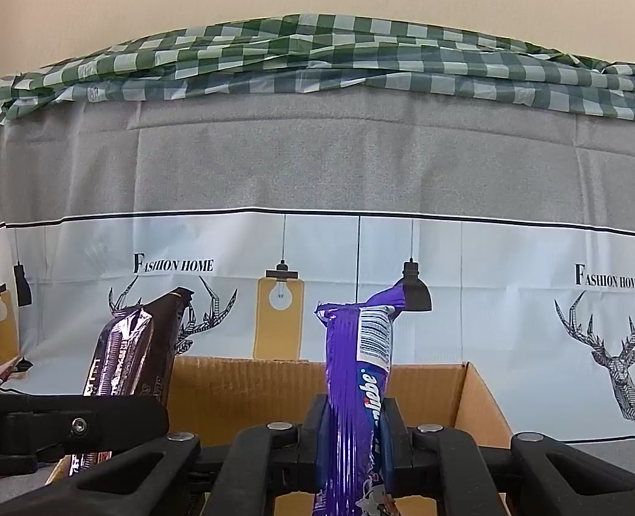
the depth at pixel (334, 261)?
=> 584 mm
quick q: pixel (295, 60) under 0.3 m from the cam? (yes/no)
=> No
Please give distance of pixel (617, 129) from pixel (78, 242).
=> 823 mm
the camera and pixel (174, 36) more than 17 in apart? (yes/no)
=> Yes
